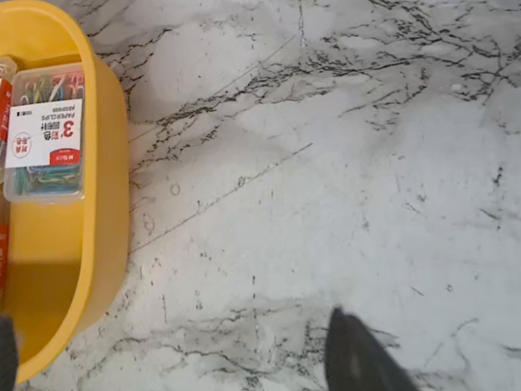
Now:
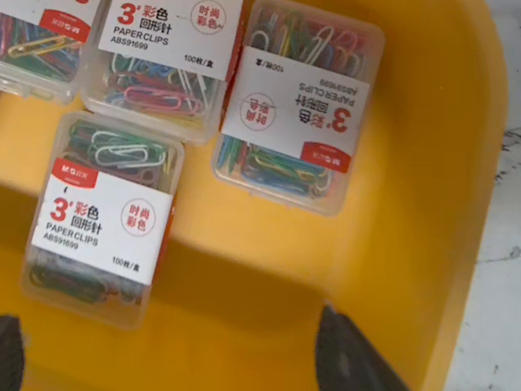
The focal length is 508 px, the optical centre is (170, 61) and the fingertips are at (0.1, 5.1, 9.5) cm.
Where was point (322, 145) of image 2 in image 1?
[60, 149]
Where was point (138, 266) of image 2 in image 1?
out of view
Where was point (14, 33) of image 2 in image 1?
out of view
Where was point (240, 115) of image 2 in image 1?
[12, 151]
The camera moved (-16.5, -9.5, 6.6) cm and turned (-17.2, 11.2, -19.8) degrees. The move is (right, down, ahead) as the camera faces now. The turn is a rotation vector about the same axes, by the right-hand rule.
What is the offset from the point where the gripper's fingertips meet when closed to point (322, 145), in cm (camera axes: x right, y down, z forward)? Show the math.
Same point in image 1: (60, 149)
Lens distortion: small
With the camera's turn undone = (60, 149) rotated by (17.2, -11.2, 19.8) degrees = (-48, -65)
Shift in x = -48 - 322 = -370 px
Pixels from centre = -48 - 170 = -218 px
Depth = (focal length · move right - pixels from centre · move ahead) / shift = (508 · (-16.5) - (-218) · 6.6) / (-370) = (-8382 - (-1438.8)) / (-370) = -6943.2 / (-370) = 18.8 cm
Right of the camera ≈ 5.7 cm
Down from the camera ≈ 2.9 cm
Offset = (right, down, depth) - fingertips = (5.7, 2.9, 18.8) - (0.1, 5.1, 9.5) = (5.6, -2.2, 9.3) cm
Would closing now pinch that exact spot? no
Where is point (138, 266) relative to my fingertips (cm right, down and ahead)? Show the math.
Same point in image 1: out of view, so can't triangulate
Depth by eye ≈ 19.2 cm
Right of the camera ≈ -1.2 cm
Down from the camera ≈ 7.2 cm
Offset = (right, down, depth) - fingertips = (-1.2, 7.2, 19.2) - (0.1, 5.1, 9.5) = (-1.3, 2.1, 9.7) cm
Would closing now pinch that exact spot? no
